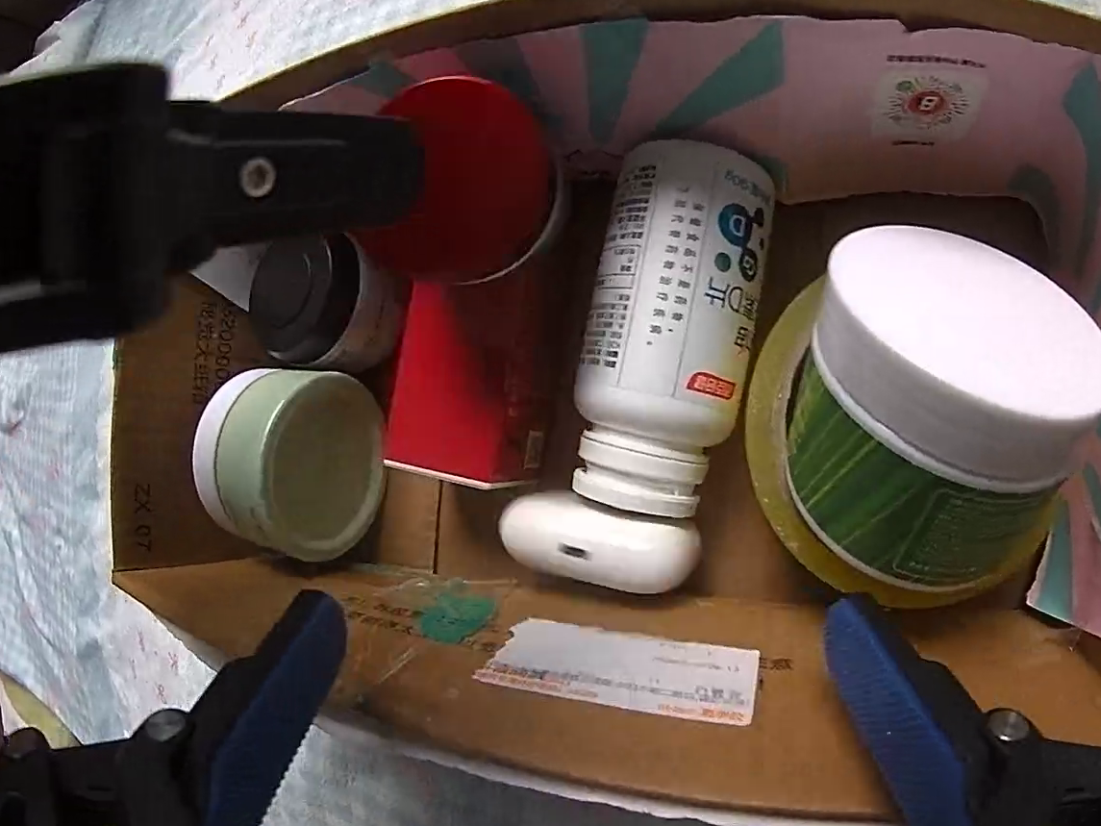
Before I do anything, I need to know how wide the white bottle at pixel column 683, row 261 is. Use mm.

45 millimetres

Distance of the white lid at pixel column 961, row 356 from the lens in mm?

86 millimetres

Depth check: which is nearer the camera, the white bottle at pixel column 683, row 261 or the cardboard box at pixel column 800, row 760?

The cardboard box

